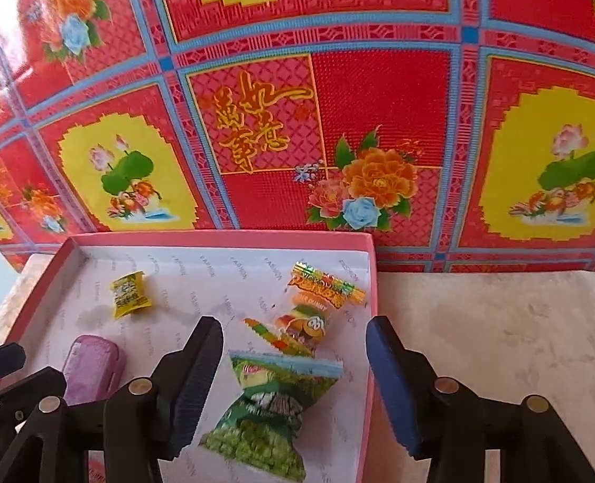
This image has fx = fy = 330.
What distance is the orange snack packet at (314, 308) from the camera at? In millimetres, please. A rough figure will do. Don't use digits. One hundred eighty-two millimetres
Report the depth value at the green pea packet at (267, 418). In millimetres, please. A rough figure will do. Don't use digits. One hundred thirty-two millimetres
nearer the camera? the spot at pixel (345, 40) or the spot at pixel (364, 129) The spot at pixel (345, 40)
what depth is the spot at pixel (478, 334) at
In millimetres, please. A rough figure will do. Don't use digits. One hundred seventy-two millimetres
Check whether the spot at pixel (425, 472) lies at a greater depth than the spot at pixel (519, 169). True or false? False
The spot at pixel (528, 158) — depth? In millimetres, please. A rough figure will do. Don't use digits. One hundred forty millimetres
